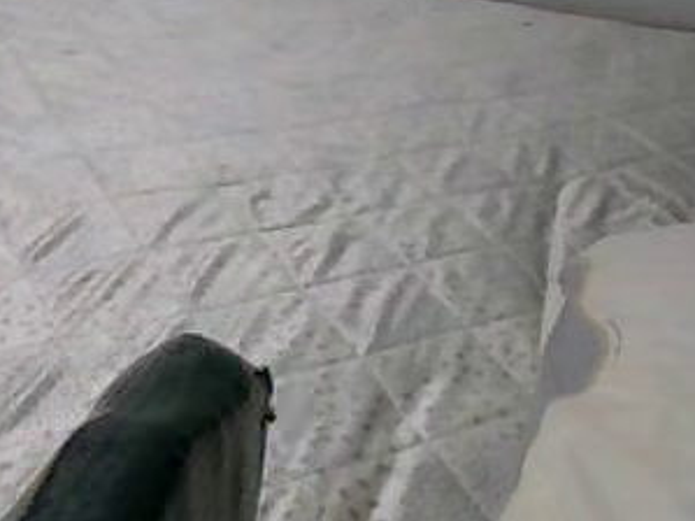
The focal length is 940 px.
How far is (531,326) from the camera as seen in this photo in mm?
750

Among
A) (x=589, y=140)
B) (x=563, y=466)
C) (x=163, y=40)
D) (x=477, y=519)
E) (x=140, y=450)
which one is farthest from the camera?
(x=163, y=40)

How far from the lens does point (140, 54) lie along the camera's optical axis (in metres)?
1.18

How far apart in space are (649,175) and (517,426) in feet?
1.38

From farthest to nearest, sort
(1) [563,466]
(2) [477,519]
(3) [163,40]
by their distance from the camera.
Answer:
(3) [163,40]
(2) [477,519]
(1) [563,466]

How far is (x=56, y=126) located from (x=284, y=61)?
291 mm

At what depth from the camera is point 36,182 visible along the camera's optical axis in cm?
91.3

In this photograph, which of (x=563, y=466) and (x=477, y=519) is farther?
(x=477, y=519)

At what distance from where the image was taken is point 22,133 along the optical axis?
99.4 cm

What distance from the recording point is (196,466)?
7.8 cm

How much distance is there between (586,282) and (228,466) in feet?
1.82

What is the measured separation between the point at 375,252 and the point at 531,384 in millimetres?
203

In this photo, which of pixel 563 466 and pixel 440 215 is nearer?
pixel 563 466

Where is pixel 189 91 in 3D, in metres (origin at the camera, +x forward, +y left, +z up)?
(1.094, 0.170, 0.181)

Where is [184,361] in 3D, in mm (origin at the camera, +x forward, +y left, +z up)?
(93, 15, -10)

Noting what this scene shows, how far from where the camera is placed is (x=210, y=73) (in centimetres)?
114.1

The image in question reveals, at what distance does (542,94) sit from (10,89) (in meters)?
0.58

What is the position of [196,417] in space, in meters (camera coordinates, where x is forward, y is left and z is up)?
(0.082, 0.013, -0.014)

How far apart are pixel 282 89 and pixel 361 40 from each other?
190 millimetres

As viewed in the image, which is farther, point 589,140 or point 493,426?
point 589,140

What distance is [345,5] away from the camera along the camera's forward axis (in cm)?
135.2

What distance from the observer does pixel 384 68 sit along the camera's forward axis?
3.836ft

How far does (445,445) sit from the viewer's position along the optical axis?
63.8 cm
